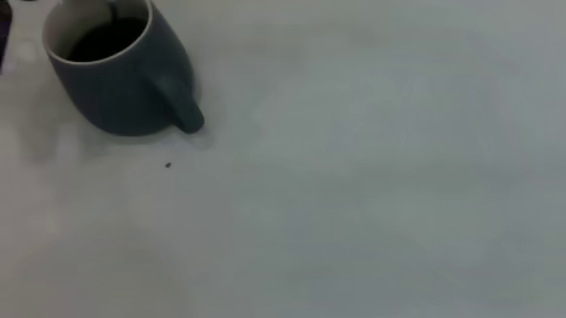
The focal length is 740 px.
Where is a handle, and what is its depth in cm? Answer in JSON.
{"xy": [187, 117], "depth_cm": 57.8}
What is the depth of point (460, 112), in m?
0.593
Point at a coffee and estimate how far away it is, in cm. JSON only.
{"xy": [106, 40], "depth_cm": 61.1}
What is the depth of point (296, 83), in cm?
61.9
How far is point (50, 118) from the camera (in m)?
0.617
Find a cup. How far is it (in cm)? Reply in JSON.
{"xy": [134, 92], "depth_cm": 56.0}
